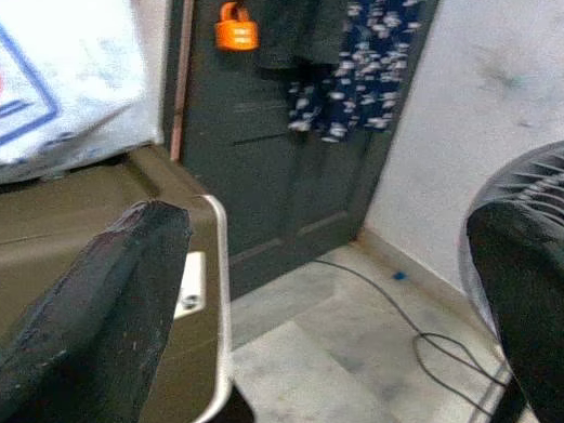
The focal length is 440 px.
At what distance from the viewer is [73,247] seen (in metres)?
0.287

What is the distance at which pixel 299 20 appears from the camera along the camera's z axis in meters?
0.824

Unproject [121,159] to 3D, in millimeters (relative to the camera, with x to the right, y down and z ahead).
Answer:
(-150, -49, 414)

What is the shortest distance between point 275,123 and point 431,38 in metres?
0.571

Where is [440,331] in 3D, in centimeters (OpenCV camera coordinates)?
(44.3, 33.6, 123.1)

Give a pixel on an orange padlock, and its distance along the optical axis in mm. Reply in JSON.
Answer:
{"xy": [235, 28], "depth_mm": 743}

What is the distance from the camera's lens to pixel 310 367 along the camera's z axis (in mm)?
1056

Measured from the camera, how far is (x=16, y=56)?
0.998 feet

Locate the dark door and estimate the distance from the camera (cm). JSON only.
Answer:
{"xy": [274, 149], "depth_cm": 101.1}

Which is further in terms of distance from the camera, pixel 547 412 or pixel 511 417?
pixel 511 417

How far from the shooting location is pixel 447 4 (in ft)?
3.763

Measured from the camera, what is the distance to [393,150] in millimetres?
1358

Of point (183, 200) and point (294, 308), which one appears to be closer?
point (183, 200)

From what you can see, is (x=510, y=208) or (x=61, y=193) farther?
(x=61, y=193)

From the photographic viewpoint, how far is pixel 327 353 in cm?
109.7

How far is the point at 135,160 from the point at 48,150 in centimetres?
7.2

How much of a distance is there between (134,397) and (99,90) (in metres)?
0.335

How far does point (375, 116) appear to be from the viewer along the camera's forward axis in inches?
42.61

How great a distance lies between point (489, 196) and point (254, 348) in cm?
74.2
